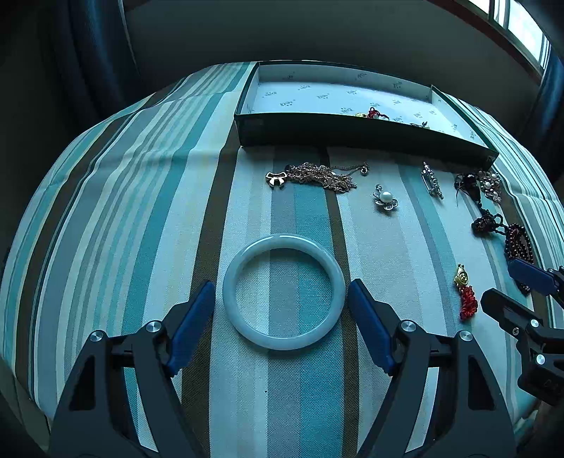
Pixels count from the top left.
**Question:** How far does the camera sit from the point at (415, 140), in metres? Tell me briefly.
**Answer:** 0.177 m, roughly.

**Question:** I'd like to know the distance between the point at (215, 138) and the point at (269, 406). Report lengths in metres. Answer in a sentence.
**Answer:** They're about 0.234 m apart.

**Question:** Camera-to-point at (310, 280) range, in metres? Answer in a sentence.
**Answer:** Its depth is about 0.127 m.

